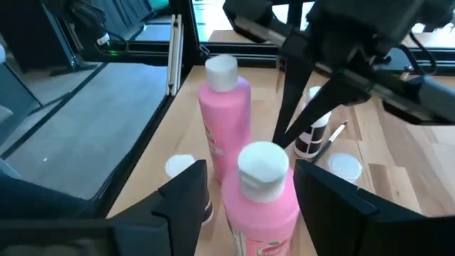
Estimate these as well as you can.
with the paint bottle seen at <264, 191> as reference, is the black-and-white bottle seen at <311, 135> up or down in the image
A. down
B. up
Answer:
B
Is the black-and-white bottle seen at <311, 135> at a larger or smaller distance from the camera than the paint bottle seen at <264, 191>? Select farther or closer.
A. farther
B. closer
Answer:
A
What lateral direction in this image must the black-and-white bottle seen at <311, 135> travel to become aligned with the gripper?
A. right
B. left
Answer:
B
